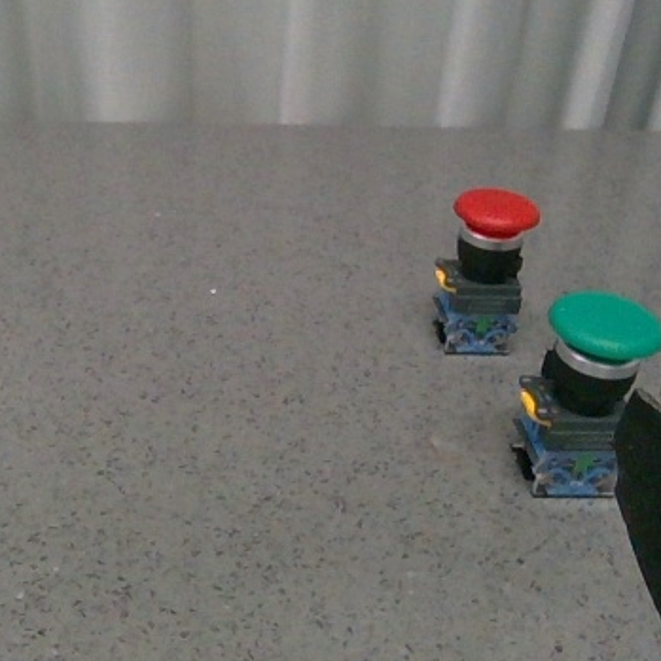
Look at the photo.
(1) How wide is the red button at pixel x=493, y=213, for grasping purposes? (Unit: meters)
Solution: 0.036 m.
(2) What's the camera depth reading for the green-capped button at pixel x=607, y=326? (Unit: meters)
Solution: 0.266 m.
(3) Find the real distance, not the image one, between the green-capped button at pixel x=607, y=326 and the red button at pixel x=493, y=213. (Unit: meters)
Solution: 0.091 m.
